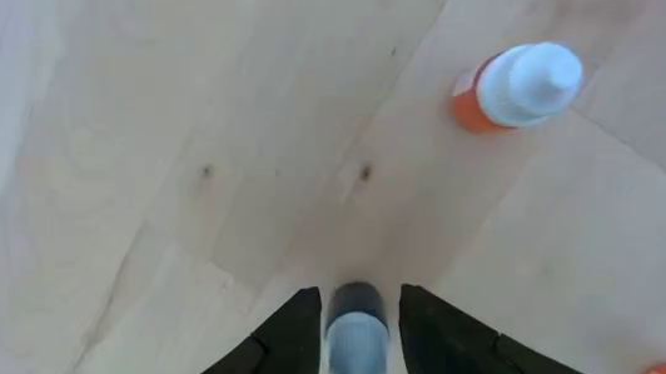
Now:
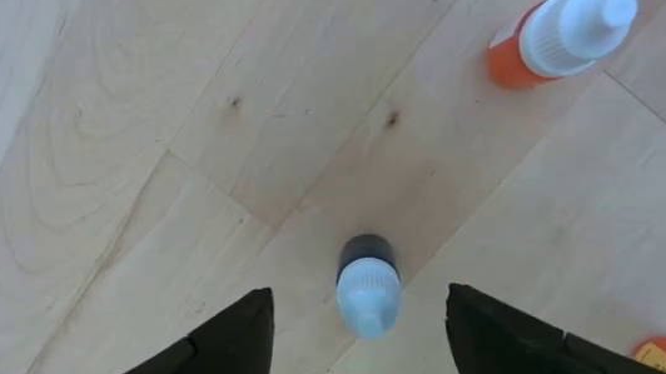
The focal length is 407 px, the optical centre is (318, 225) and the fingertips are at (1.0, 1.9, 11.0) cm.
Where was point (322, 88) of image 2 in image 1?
[291, 148]
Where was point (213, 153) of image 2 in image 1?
[189, 221]
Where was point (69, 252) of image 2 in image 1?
[56, 328]
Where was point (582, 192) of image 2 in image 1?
[564, 226]
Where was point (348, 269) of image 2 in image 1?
[335, 325]
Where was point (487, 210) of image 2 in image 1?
[472, 251]
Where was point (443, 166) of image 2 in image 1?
[422, 213]
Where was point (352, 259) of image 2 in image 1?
[339, 314]
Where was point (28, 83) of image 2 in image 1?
[0, 169]
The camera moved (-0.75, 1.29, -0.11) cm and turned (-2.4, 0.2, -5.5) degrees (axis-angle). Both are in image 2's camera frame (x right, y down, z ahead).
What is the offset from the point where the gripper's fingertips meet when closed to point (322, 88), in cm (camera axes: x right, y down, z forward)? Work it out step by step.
Match in image 1: (291, 148)
Lens distortion: small
Without the rotation = (291, 148) rotated by (2.4, -0.2, 5.5) degrees = (298, 128)
Disparity in y = 128 - 88 = 40 px
Pixels from centre = 128 - 225 = -97 px
Depth = (focal length × move down - pixels from centre × move ahead) / disparity = (407 × 1.29 - (-97) × (-0.11)) / 40 = (525.03 - 10.67) / 40 = 514.36 / 40 = 12.9 cm
Right of the camera = (x - centre x) × depth / focal length = (322 - 318) × 12.9 / 407 = 0.1 cm
Down from the camera = (y - centre y) × depth / focal length = (88 - 225) × 12.9 / 407 = -4.3 cm
From the fingertips = (right, down, depth) - fingertips = (0.1, -4.3, 12.9) - (1.0, 1.9, 11.0) = (-0.9, -6.2, 1.9) cm
Between the fingers? no
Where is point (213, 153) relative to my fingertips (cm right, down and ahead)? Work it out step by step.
Match in image 1: (189, 221)
Lens distortion: small
Without the rotation = (189, 221) rotated by (2.4, -0.2, 5.5) degrees = (189, 191)
Disparity in y = 191 - 153 = 38 px
Pixels from centre = 191 - 225 = -34 px
Depth = (focal length × move down - pixels from centre × move ahead) / disparity = (407 × 1.29 - (-34) × (-0.11)) / 38 = (525.03 - 3.74) / 38 = 521.29 / 38 = 13.7 cm
Right of the camera = (x - centre x) × depth / focal length = (213 - 318) × 13.7 / 407 = -3.5 cm
Down from the camera = (y - centre y) × depth / focal length = (153 - 225) × 13.7 / 407 = -2.4 cm
From the fingertips = (right, down, depth) - fingertips = (-3.5, -2.4, 13.7) - (1.0, 1.9, 11.0) = (-4.5, -4.3, 2.7) cm
Between the fingers? no
